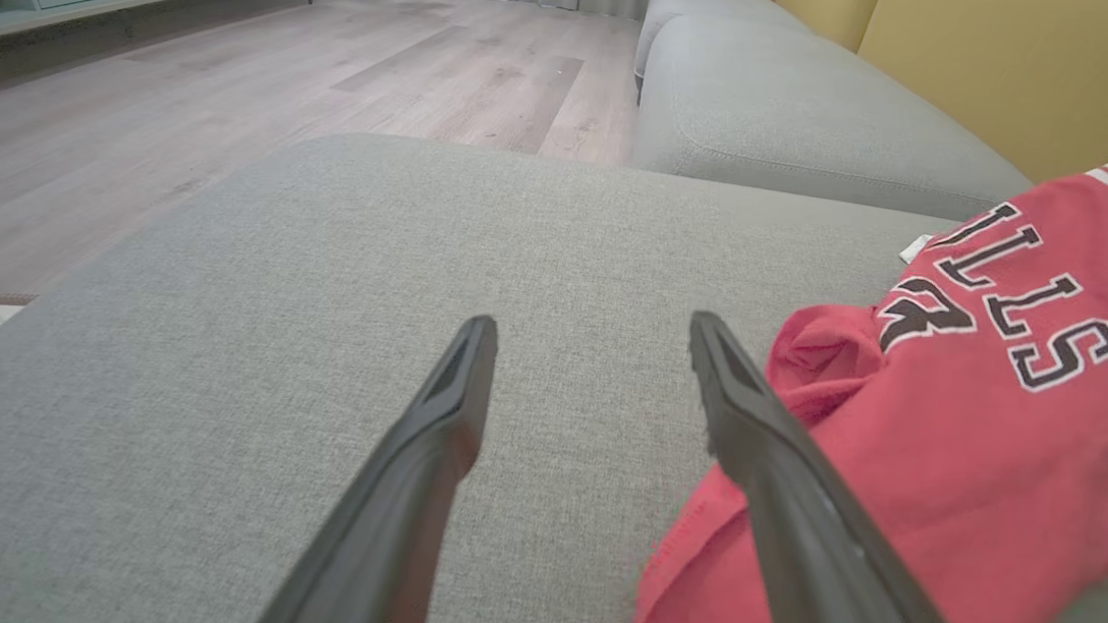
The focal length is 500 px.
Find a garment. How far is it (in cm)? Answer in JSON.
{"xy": [997, 405], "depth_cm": 20.8}
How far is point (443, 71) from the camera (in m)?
1.890
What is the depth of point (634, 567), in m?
0.178
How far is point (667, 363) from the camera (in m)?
0.251
